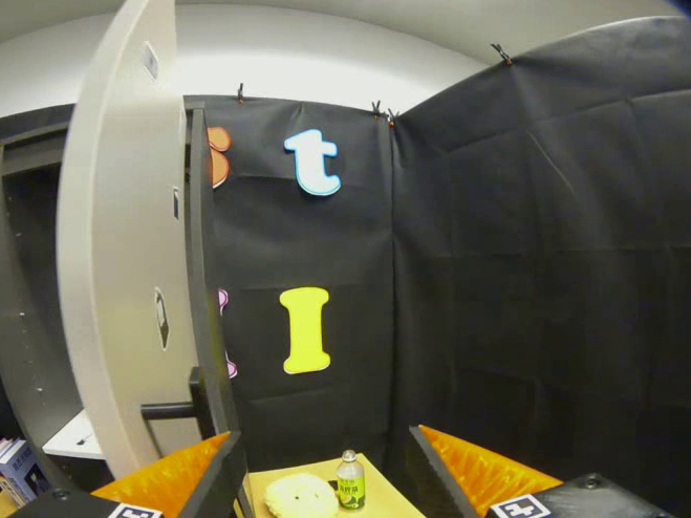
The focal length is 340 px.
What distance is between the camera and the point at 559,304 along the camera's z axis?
691mm

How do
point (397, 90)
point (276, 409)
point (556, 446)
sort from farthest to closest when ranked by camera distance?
point (397, 90)
point (276, 409)
point (556, 446)

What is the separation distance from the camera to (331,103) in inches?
44.57

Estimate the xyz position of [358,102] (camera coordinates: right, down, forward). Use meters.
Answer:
(0.055, -0.683, 1.181)

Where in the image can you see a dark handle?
(175,409)

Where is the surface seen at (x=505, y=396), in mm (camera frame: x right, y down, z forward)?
(440, 412, 784)

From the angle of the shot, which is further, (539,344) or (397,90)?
(397,90)

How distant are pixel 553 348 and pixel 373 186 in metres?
0.790

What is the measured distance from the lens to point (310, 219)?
1.022 m

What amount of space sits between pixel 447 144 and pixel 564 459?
1.086 meters

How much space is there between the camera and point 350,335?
103.4 cm

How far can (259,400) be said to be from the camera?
0.884 metres

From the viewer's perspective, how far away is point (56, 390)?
434 millimetres

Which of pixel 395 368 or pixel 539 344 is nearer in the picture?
pixel 539 344

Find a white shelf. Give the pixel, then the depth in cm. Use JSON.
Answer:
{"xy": [78, 438], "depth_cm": 38.3}

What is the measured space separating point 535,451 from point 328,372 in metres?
0.669

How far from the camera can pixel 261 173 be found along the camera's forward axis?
968mm

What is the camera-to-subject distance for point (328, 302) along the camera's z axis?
101.5 centimetres

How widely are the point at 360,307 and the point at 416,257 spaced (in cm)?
26.3
